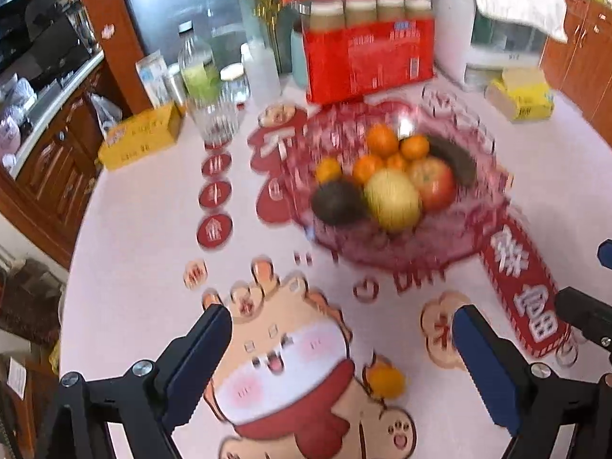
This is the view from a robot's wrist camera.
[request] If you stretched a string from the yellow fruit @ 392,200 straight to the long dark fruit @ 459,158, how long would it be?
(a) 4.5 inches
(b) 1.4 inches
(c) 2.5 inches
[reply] (a)
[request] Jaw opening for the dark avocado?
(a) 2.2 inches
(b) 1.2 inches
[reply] (a)
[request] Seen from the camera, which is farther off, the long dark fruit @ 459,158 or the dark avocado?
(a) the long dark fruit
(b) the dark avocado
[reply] (a)
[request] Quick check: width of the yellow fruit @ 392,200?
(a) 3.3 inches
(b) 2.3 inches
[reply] (b)
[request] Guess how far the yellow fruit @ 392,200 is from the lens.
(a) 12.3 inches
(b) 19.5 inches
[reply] (a)
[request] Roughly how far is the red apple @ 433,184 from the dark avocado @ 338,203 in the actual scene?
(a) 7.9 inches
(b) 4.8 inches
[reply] (b)
